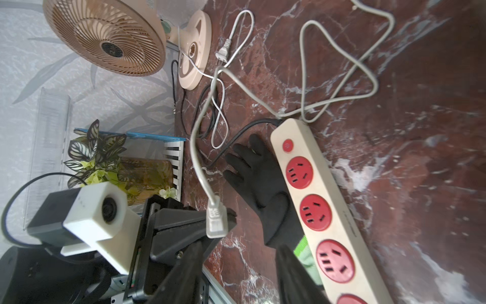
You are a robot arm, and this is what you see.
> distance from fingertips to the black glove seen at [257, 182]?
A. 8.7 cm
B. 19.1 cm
B.
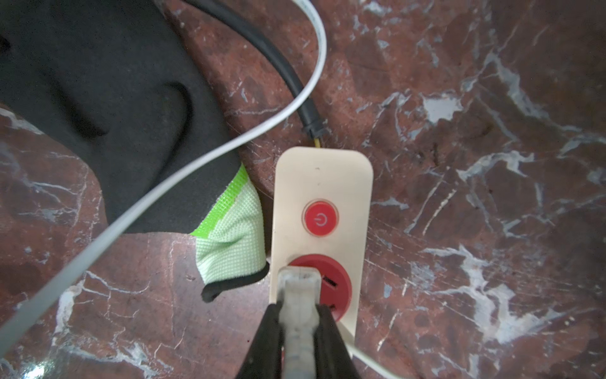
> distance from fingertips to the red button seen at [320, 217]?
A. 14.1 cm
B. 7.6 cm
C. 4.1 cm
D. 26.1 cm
C.
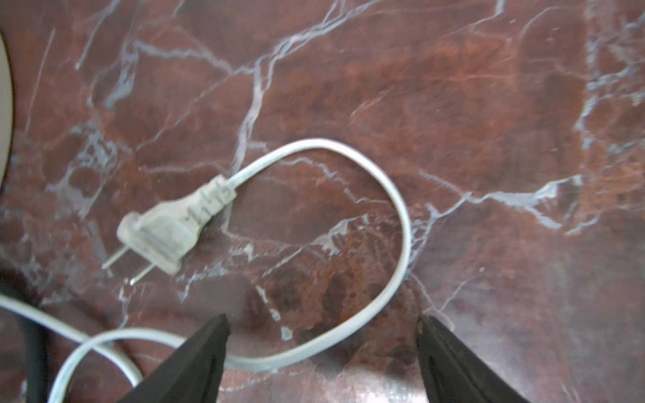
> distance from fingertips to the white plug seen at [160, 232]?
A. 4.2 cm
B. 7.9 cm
B.
